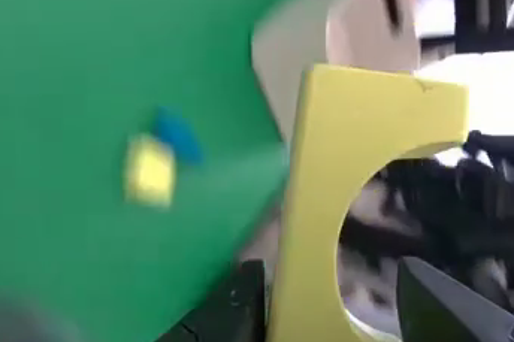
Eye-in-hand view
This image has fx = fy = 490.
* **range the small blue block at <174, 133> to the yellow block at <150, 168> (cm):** 3.4
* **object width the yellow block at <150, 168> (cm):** 3.4
